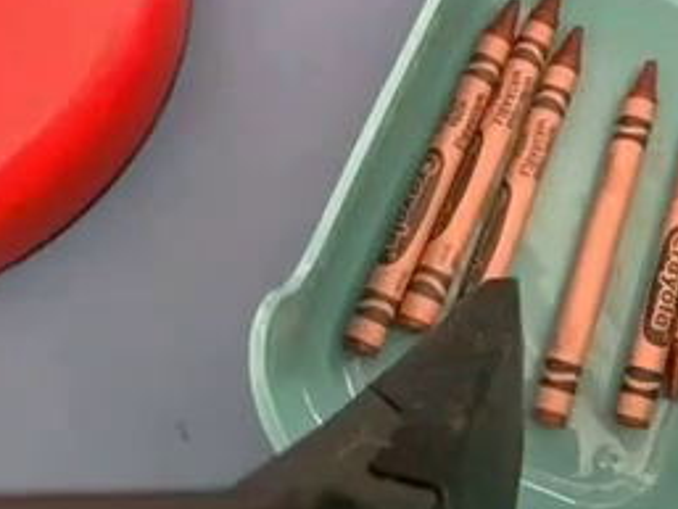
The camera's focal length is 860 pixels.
The spot at pixel x=56, y=354 has a depth from the camera of 19.7cm.
The spot at pixel x=3, y=336 has a depth from the camera of 19.7cm.
The spot at pixel x=365, y=64 has a depth from the camera of 20.7cm.
The spot at pixel x=383, y=159 has a depth from the camera of 18.2cm.
The spot at pixel x=431, y=346 has a depth from the camera of 8.6cm.
